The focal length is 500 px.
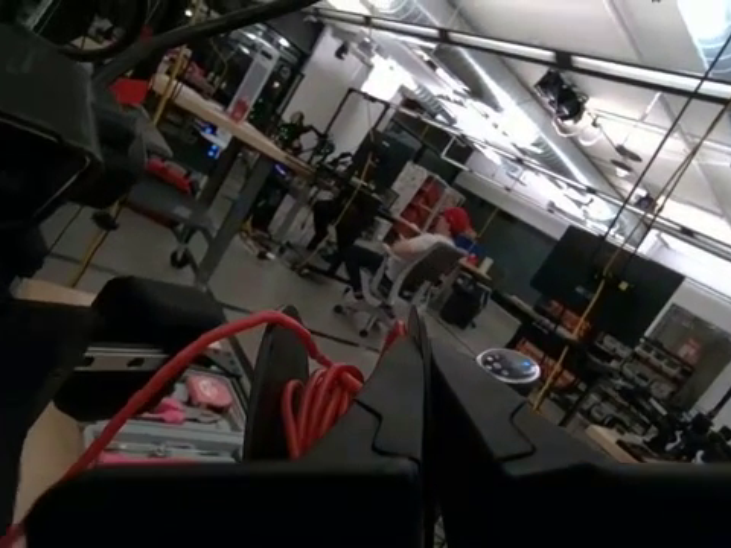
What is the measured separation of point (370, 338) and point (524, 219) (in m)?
2.312

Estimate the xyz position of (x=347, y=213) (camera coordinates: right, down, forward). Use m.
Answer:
(-0.154, -0.533, 4.402)

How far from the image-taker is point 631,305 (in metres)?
2.320

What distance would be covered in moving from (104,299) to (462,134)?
5.365 m

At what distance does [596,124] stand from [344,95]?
2.504 m

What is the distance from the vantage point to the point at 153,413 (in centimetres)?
56.4

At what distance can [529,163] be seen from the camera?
202.27 inches

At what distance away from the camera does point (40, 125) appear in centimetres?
12.9

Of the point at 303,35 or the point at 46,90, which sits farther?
the point at 303,35

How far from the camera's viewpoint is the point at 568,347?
240.7 cm

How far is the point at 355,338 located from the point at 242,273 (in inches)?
37.65

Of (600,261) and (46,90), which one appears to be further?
(600,261)

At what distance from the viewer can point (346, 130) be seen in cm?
514.4

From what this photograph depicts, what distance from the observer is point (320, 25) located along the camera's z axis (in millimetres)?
5126

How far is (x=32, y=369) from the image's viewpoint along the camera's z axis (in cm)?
14.3

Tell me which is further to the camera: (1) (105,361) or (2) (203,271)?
(2) (203,271)

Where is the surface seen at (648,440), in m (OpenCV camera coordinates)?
(1.332, 0.787, 2.281)
